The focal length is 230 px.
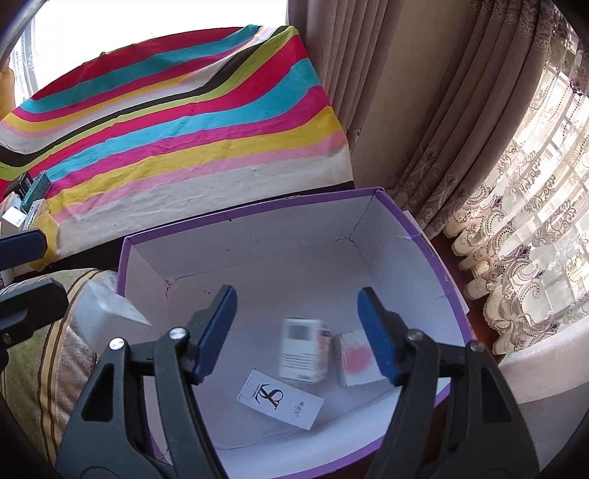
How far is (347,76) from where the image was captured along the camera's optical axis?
46.1 cm

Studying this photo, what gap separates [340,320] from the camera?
0.902ft

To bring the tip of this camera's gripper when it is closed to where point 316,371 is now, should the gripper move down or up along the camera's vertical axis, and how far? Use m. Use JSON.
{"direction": "down", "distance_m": 0.110}

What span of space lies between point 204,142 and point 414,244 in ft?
1.004

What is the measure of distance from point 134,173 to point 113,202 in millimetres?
51

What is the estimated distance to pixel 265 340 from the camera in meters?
0.247

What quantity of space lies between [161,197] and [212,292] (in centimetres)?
13.5

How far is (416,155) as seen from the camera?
32.01 inches

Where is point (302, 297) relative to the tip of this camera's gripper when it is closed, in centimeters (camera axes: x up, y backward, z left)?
(-5.2, -15.8, -0.4)

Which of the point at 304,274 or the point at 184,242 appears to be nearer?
the point at 184,242

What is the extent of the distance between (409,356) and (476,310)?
47.71 inches

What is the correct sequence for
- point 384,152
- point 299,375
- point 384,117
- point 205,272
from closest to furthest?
point 299,375
point 205,272
point 384,117
point 384,152

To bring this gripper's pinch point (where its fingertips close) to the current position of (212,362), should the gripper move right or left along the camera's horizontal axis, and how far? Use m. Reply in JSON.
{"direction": "left", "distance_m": 0.034}

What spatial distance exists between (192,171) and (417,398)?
11.15 inches

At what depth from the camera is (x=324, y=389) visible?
0.726 ft

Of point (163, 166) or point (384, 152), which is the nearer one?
point (163, 166)

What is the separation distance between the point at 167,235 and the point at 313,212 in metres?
0.162

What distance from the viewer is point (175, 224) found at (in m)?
0.193

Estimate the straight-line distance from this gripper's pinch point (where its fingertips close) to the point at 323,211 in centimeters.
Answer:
14.9

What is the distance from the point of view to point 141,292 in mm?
187

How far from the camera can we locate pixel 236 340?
0.241m

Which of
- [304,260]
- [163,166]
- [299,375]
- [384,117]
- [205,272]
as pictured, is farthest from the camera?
[384,117]

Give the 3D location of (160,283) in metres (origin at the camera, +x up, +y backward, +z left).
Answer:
(-0.068, -0.242, 0.173)

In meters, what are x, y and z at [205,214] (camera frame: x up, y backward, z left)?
(0.015, -0.216, 0.094)

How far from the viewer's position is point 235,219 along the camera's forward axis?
0.729ft

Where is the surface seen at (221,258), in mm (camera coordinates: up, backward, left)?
(-37, -272, 96)

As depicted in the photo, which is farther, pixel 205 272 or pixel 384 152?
pixel 384 152
